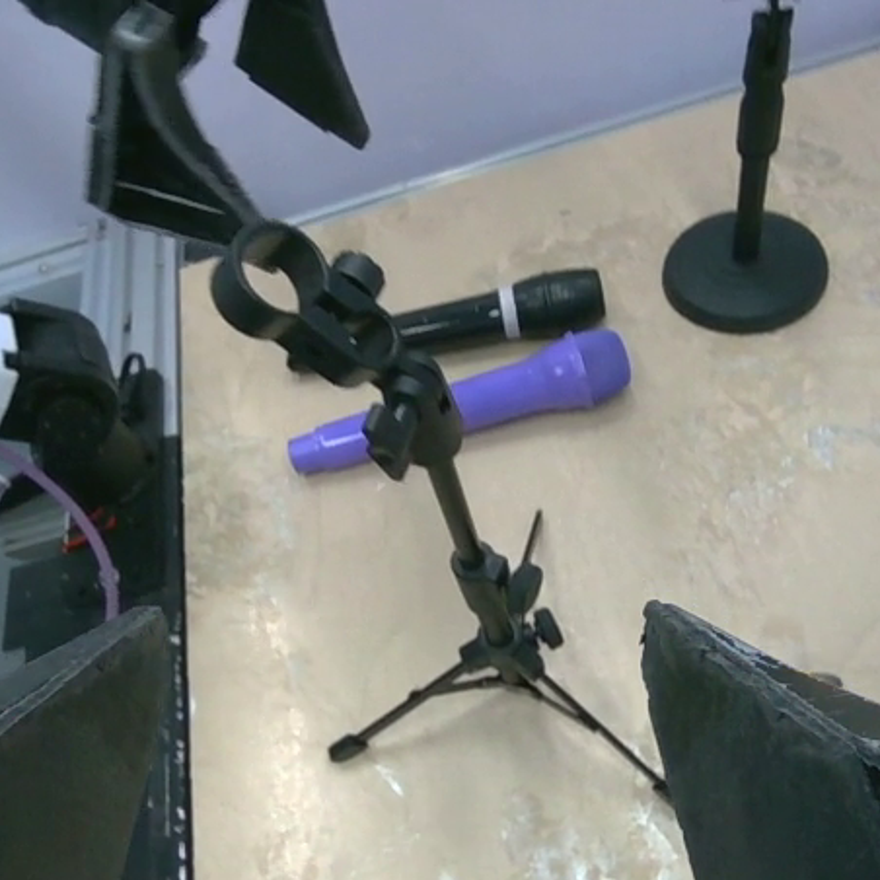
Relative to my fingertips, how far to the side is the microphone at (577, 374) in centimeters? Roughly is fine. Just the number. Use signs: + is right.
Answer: 11
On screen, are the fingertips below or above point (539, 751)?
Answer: above
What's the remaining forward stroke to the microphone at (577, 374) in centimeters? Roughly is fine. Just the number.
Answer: 34
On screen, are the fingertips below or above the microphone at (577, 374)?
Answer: below
